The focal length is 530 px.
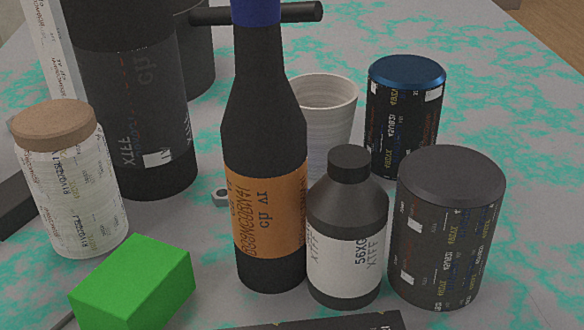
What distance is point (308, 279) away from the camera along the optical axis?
41.6 centimetres

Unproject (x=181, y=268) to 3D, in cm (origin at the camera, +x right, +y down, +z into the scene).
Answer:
(-8.3, 7.8, 40.2)

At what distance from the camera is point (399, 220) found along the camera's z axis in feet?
1.241

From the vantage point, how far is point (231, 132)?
1.140 ft

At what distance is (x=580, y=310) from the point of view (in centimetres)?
39.9

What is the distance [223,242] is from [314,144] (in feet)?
0.417

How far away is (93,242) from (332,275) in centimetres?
20.5

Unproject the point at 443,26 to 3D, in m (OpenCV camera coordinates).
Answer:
(0.256, -0.234, 0.888)

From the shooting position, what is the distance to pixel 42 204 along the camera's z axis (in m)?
0.423

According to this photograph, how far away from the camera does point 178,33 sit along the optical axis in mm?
633

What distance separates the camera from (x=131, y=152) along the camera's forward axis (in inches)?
19.28

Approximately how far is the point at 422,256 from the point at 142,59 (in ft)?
0.898

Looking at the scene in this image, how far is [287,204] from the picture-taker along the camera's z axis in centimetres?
37.4

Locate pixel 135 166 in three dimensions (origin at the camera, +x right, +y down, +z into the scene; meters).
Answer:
(-0.145, 0.001, 0.499)

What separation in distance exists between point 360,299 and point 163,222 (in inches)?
7.96

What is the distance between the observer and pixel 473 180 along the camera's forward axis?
356 mm
